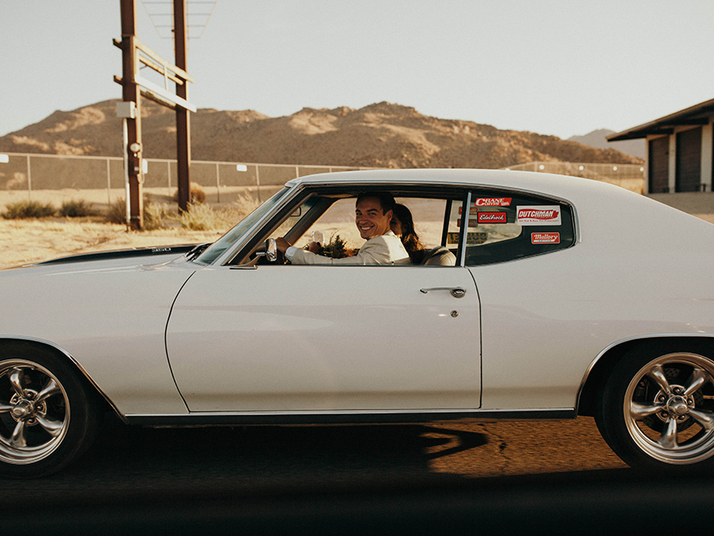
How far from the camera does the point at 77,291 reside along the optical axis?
10.9 ft

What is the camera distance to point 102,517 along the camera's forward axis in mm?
2885

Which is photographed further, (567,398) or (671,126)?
(671,126)

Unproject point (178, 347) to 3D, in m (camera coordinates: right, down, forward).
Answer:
(-0.84, 0.38, 3.23)

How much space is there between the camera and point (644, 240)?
3399 millimetres

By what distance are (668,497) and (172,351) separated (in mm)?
2353

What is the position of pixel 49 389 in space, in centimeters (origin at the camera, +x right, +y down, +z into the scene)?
(-150, 59, 335)

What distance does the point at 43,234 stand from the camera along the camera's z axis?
18313 millimetres

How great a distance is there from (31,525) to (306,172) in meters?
43.1

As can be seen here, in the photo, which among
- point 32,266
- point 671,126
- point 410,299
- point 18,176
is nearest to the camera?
point 410,299

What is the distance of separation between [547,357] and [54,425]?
7.94ft

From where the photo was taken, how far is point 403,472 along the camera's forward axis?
347 cm

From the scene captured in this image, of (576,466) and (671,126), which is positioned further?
(671,126)

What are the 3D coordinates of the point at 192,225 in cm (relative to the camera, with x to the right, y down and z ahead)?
(-455, -117, 1898)

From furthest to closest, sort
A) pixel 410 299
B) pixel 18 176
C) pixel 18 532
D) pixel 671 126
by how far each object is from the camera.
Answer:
pixel 18 176, pixel 671 126, pixel 410 299, pixel 18 532

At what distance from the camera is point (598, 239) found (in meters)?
3.40

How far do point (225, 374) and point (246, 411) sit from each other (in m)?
0.22

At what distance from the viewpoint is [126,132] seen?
17302 mm

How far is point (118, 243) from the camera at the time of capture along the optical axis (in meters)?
16.1

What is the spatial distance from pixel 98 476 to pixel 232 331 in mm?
1033

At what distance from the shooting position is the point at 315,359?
127 inches

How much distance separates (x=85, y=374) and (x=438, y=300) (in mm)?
1707

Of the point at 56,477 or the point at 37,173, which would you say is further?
the point at 37,173
